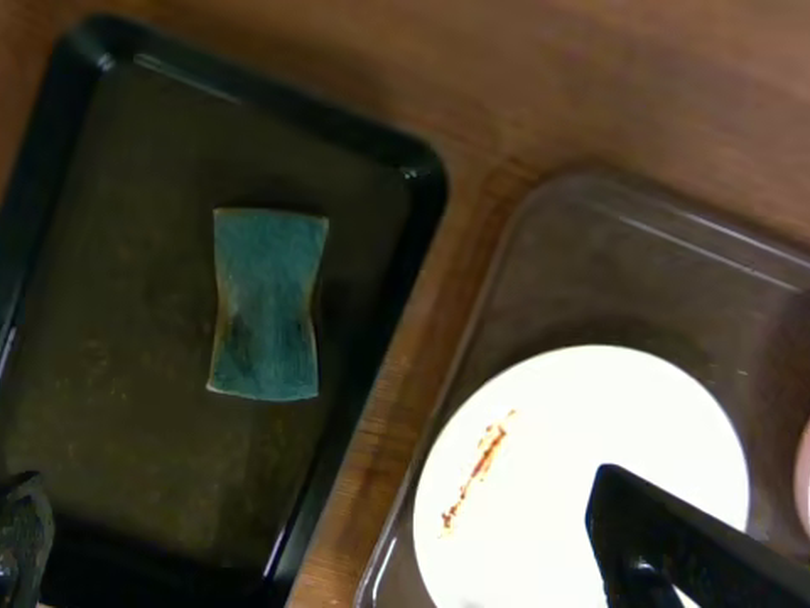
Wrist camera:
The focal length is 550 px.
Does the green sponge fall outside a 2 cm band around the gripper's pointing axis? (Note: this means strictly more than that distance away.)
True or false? True
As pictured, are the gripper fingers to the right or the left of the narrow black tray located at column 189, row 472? right
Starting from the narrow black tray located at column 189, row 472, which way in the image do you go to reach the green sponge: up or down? up
